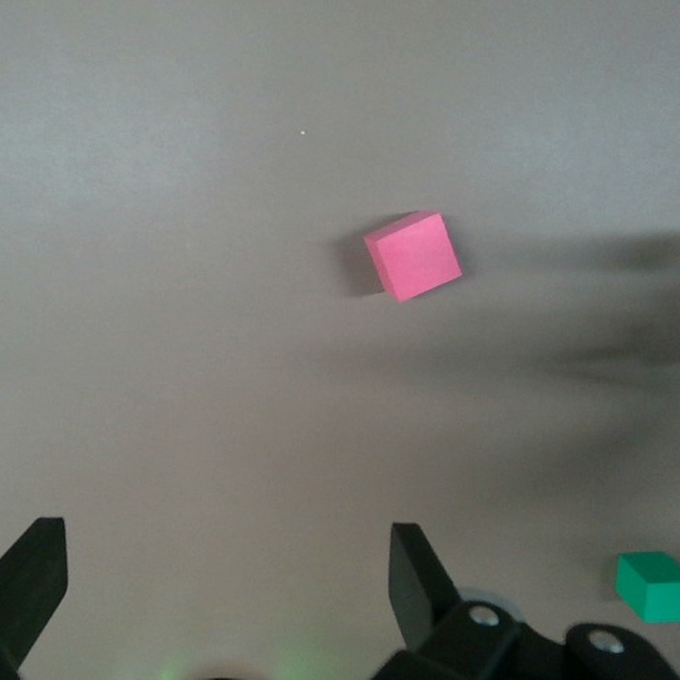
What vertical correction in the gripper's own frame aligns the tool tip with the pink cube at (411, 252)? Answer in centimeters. up: 11.4
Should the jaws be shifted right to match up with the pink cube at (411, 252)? Yes
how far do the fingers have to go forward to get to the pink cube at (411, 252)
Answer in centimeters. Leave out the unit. 32.4
